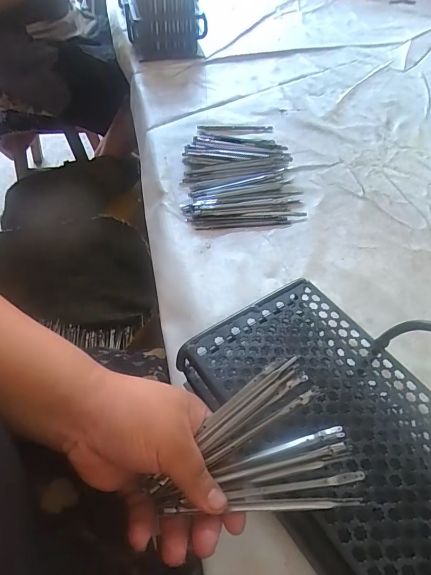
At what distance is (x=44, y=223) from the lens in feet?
2.890

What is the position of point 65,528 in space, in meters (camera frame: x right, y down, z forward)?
(-0.097, 0.155, 0.245)

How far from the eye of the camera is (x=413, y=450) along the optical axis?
0.273 meters

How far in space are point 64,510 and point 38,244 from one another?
75.8cm

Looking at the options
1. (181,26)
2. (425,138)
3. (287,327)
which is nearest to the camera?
(287,327)

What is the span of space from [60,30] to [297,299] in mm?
979

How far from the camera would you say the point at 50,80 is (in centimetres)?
91.8

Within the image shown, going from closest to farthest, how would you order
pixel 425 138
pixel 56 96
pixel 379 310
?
pixel 379 310 < pixel 425 138 < pixel 56 96

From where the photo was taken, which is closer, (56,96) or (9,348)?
(9,348)

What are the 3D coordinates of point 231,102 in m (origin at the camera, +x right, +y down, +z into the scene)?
(0.031, -0.349, 0.711)

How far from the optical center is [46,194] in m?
0.999

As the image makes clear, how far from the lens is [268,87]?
75.8 centimetres

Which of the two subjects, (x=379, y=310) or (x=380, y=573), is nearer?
(x=380, y=573)

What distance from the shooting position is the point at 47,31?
0.885m

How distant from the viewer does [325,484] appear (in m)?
0.242

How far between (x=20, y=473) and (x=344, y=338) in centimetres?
26.5

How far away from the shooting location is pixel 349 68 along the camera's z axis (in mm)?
828

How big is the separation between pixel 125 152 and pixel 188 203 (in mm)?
822

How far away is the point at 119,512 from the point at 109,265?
701 millimetres

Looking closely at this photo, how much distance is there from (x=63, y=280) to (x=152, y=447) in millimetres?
796

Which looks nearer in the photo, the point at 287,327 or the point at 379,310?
the point at 287,327

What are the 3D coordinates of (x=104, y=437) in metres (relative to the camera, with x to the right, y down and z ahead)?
(-0.070, 0.095, 0.238)

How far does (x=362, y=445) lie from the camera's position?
0.896ft
